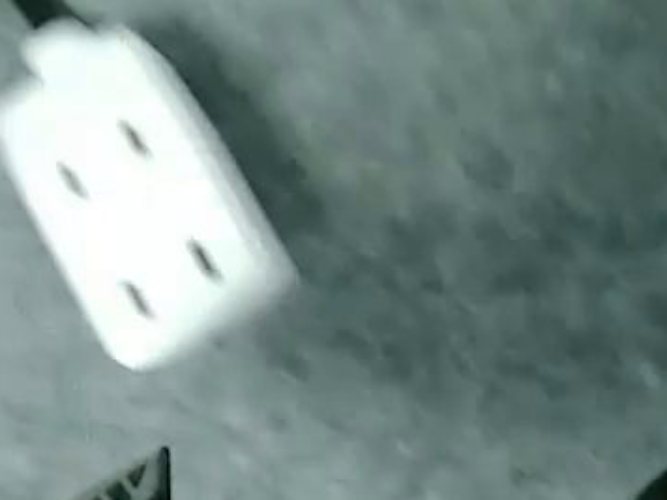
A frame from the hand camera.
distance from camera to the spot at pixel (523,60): 6.0in
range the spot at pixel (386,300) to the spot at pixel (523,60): 1.9in
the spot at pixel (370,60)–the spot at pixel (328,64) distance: 0.3in
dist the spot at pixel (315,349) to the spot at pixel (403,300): 0.8in
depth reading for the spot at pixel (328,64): 6.0in
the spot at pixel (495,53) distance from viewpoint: 6.0in
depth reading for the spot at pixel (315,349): 6.6in
